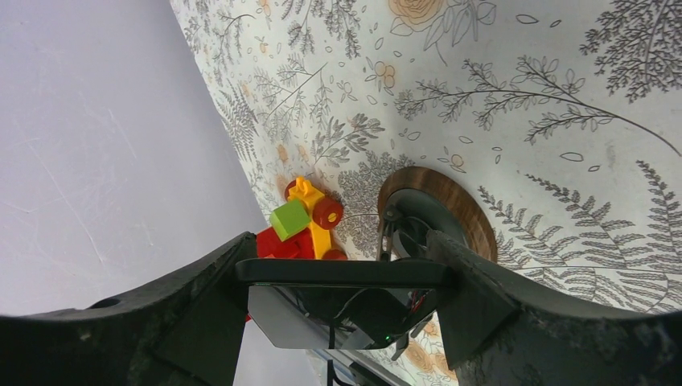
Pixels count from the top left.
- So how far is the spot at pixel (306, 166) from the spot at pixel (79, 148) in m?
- 0.361 meters
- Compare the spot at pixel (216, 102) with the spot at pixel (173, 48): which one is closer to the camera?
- the spot at pixel (216, 102)
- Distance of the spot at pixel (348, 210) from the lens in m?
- 0.312 meters
